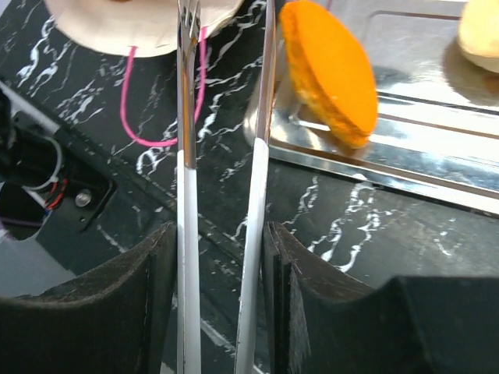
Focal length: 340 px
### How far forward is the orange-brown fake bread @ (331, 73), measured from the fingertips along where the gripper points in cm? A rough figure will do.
16 centimetres.

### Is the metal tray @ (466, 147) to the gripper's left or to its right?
Right.

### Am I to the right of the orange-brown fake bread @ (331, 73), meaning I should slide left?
No.

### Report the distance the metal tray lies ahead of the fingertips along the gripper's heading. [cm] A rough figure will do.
12 centimetres.

